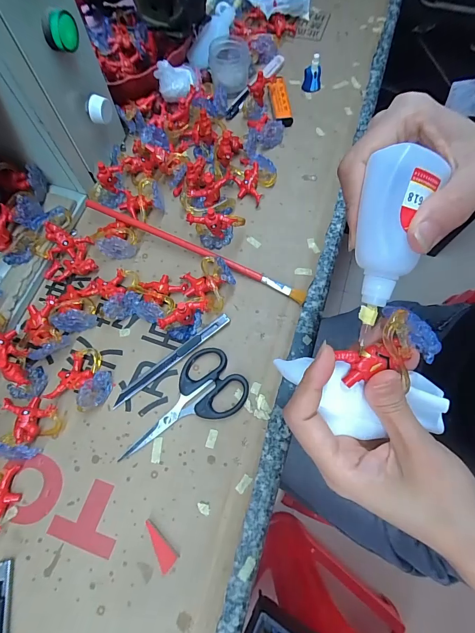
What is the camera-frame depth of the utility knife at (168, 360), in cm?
32.0
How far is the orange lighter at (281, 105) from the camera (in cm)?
42.5
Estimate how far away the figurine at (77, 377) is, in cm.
30.5
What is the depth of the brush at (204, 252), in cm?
35.7
